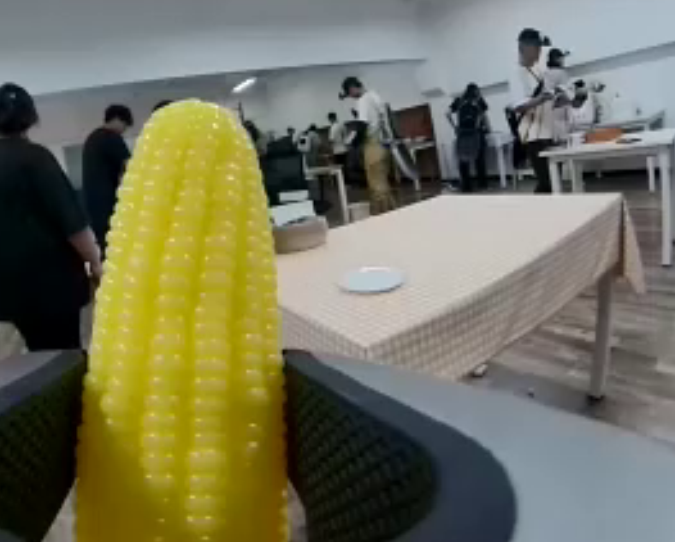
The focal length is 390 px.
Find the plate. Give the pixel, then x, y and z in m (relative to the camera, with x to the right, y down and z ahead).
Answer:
[370, 281], at (0.075, 0.024, 0.940)

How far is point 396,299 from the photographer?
84.0cm

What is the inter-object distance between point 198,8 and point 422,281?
4.407 metres

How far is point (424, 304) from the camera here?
31.30 inches

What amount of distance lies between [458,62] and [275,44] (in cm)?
298.3

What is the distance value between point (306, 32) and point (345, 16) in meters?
0.800

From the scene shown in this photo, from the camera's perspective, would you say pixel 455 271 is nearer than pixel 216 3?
Yes

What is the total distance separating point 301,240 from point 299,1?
15.503 feet

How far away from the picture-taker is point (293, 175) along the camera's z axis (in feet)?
13.325

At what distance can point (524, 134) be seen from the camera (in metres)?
2.946

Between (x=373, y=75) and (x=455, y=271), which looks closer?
(x=455, y=271)

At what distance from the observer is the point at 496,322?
0.865 meters

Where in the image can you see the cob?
(180, 399)

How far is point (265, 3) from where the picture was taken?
4.178 metres

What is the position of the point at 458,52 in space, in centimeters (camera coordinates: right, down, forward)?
(206.0, -315.9, 561.0)

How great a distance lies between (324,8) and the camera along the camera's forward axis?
4755mm

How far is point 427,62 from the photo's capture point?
6110 mm

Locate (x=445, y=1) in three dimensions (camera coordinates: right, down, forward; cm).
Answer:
(196.0, -391.1, 530.3)
